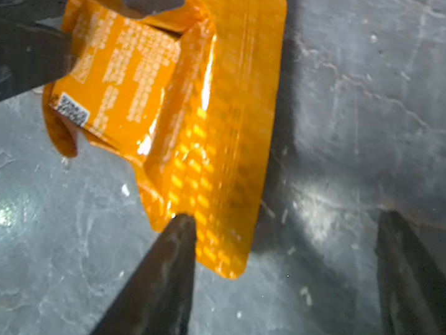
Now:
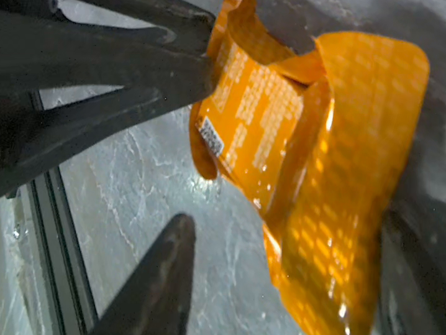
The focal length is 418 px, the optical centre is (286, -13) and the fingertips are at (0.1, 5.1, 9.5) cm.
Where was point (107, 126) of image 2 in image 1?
out of view
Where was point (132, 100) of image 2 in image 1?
out of view
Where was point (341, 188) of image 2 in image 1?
[225, 110]
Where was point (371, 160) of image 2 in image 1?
[248, 81]
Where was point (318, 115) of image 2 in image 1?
[192, 58]
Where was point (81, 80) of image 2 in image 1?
out of view
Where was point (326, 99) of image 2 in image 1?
[199, 42]
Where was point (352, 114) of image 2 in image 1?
[231, 45]
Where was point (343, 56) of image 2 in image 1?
out of view
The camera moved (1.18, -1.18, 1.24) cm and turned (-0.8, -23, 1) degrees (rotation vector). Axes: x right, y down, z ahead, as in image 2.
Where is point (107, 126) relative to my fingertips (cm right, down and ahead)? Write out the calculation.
Same point in image 1: out of view, so can't triangulate
Estimated depth ≈ 12.4 cm
Right of the camera ≈ -5.3 cm
Down from the camera ≈ 3.8 cm
Offset = (right, down, depth) - fingertips = (-5.3, 3.8, 12.4) - (0.1, 5.1, 9.5) = (-5.4, -1.3, 2.9) cm
Between the fingers? no
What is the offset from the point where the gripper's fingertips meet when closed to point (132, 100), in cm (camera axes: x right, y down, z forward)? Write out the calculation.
Same point in image 1: out of view, so can't triangulate
Estimated depth ≈ 12.4 cm
Right of the camera ≈ -4.6 cm
Down from the camera ≈ 3.1 cm
Offset = (right, down, depth) - fingertips = (-4.6, 3.1, 12.4) - (0.1, 5.1, 9.5) = (-4.7, -2.0, 2.9) cm
Between the fingers? no
